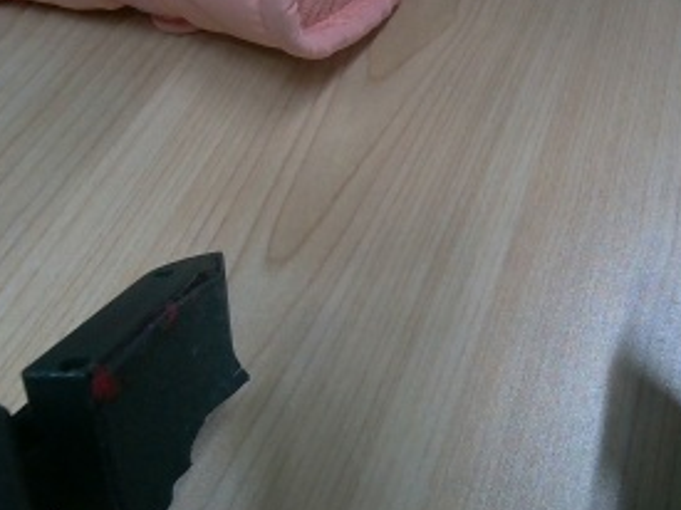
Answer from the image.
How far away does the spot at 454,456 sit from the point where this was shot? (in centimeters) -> 9.6 cm
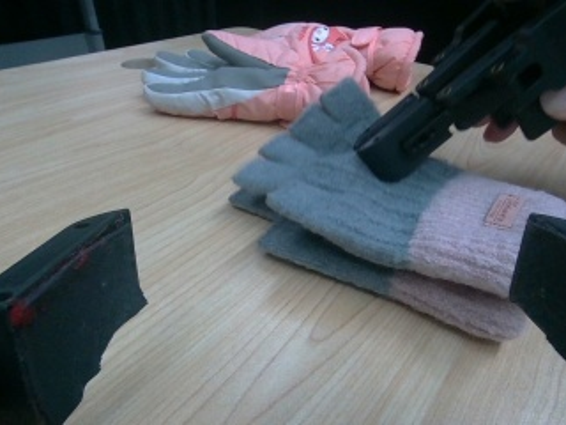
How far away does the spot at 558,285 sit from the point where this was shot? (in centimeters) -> 7.7 cm
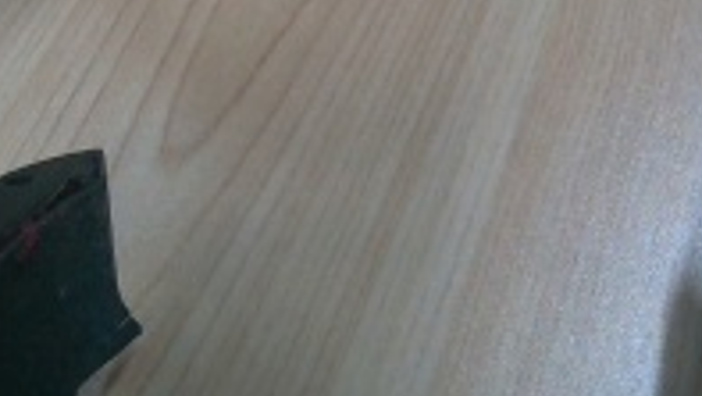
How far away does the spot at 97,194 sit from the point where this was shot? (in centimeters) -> 8.7 cm
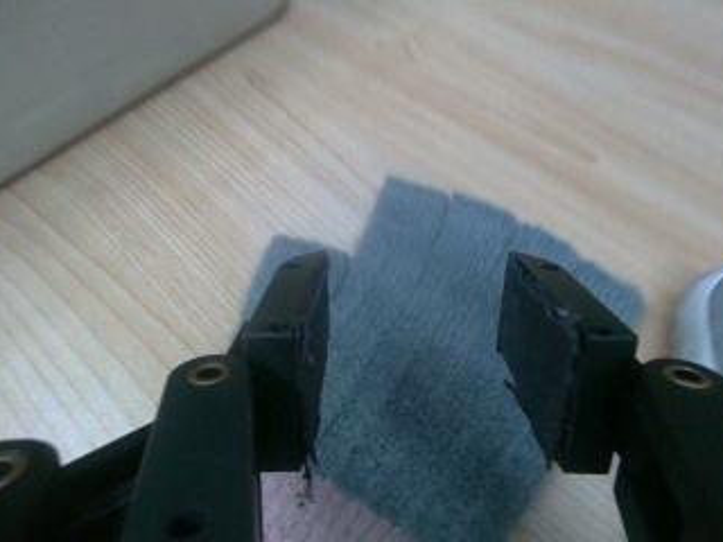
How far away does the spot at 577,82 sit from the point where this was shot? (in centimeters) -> 21.2 cm
